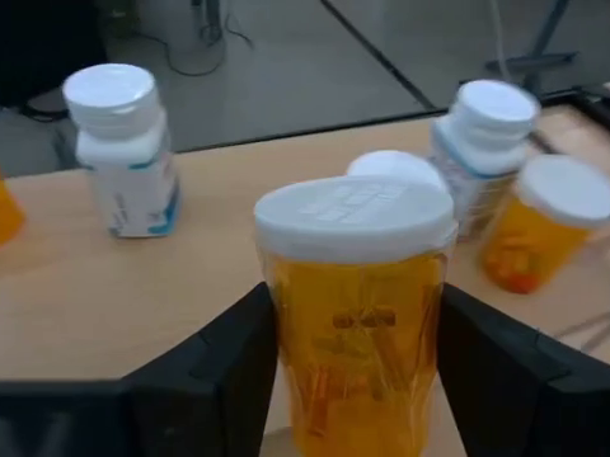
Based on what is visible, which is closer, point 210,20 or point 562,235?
point 562,235

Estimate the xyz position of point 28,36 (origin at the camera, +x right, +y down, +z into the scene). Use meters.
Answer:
(-1.240, -0.865, 1.879)

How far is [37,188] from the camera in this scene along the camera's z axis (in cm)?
26.1

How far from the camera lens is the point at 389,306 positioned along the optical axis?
0.082 m

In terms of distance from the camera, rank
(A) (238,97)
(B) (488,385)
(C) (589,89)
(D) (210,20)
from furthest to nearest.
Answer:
1. (D) (210,20)
2. (A) (238,97)
3. (C) (589,89)
4. (B) (488,385)

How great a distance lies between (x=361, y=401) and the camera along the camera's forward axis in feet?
0.290

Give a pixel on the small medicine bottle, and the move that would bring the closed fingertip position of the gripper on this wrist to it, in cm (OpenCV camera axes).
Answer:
(355,319), offset (-0.4, -0.2, -2.6)

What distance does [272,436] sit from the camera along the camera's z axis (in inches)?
6.82

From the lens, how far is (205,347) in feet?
0.226

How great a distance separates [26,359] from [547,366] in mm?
211

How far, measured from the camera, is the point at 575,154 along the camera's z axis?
58.0cm

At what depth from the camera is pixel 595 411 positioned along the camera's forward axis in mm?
48

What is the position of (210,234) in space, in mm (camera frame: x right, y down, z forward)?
(-56, 3, 244)

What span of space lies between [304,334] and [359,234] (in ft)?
0.083

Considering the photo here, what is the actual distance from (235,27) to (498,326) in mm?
2989

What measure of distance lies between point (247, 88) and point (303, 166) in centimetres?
207.9

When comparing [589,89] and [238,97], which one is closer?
[589,89]

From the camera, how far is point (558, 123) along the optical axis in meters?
0.633
